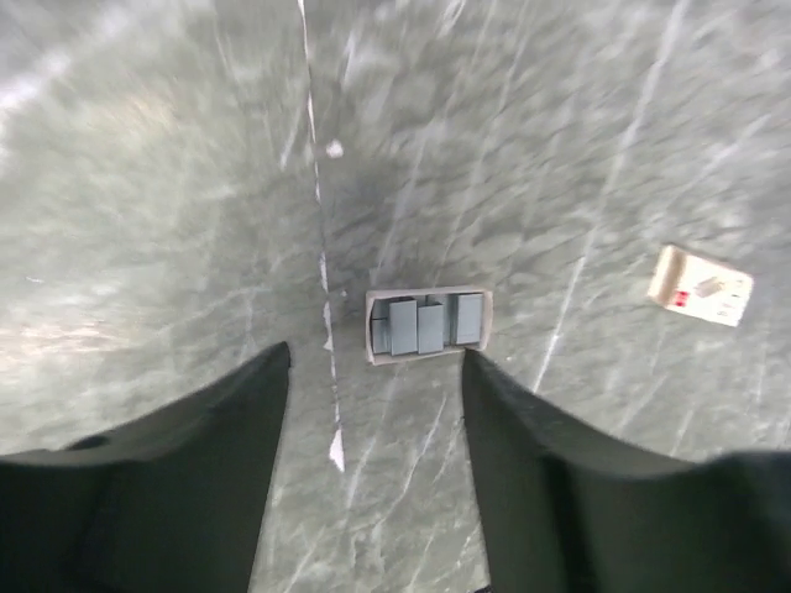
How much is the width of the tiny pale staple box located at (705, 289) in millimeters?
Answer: 32
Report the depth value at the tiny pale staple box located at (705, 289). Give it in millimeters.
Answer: 264
